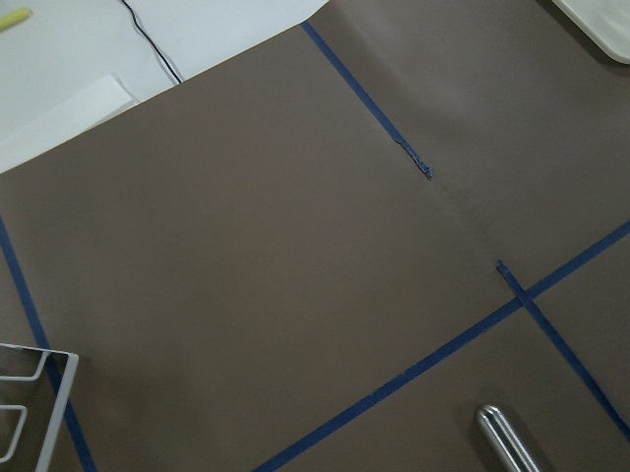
depth from camera for the point at x=101, y=42
Answer in inches. Answer in JSON. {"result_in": 23.5}
Looking at this photo, is the point at x=43, y=134 farther from the camera than the point at x=616, y=449? Answer in JSON. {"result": true}
In three-dimensional space, how far apart are the point at x=43, y=134 and the point at x=28, y=366, in inches? Answer in JSON. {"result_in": 11.2}
Find the depth of the point at x=226, y=50. Answer in inches. Answer in JSON. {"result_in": 22.6}
Range to the point at x=28, y=366, in inches? Answer in JSON. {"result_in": 15.8}
At what distance from the camera does the point at x=237, y=44 appear, in inches? Answer in JSON. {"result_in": 22.7}
Checking: how far is the point at x=189, y=293 from my camera right now, in inches? Answer in JSON. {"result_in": 16.6}
